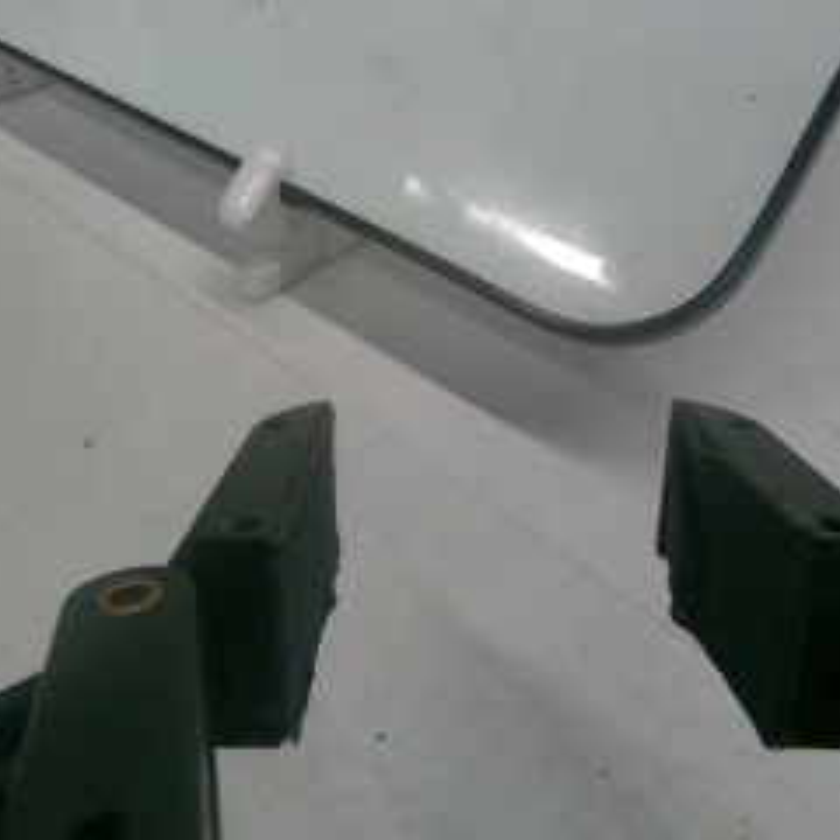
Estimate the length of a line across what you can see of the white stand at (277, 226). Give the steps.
Real size ≈ 3.3 cm
Edge pixels: (241, 164), (302, 270)
Size in pixels = √((302 − 241)² + (270 − 164)²) = 122 px
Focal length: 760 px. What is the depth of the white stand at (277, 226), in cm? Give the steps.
Distance = focal length × real size / size in pixels = 760 × 3.3 / 122 = 20.6 cm
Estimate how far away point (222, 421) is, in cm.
18.4
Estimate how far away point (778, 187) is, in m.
0.145
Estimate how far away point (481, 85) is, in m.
0.174
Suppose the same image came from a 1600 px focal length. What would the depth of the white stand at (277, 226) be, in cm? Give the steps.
Distance = focal length × real size / size in pixels = 1600 × 3.3 / 122 = 43.3 cm
